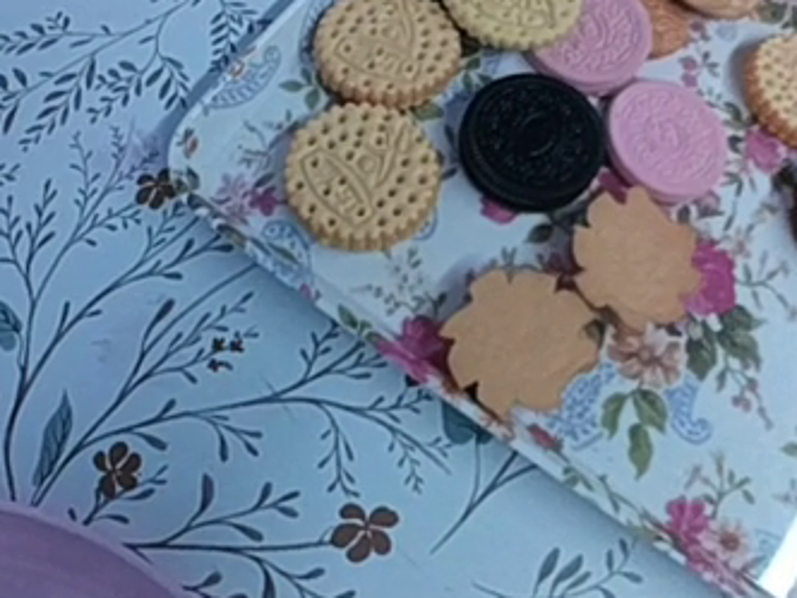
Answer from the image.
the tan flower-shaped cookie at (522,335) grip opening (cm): 3.7
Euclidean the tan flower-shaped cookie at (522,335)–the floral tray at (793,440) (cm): 10.0
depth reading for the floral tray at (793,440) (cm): 24.5
